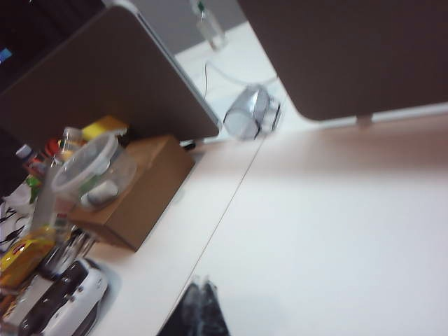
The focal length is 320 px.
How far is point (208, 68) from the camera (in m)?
1.202
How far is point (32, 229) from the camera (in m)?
0.706
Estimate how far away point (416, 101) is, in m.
0.438
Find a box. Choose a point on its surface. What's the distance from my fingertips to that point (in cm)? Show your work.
Where the fingertips would meet: at (198, 290), depth ≈ 9.6 cm
Box: at (123, 224), depth ≈ 61.1 cm
Ahead = object depth - fingertip depth = 61.1 - 9.6 = 51.5 cm
Right of the fingertips ≈ -19.1 cm
Down from the fingertips ≈ 7.3 cm
Total distance = sqrt(ahead^2 + right^2 + down^2) = sqrt(51.5^2 + (-19.1)^2 + 7.3^2) = 55.4 cm
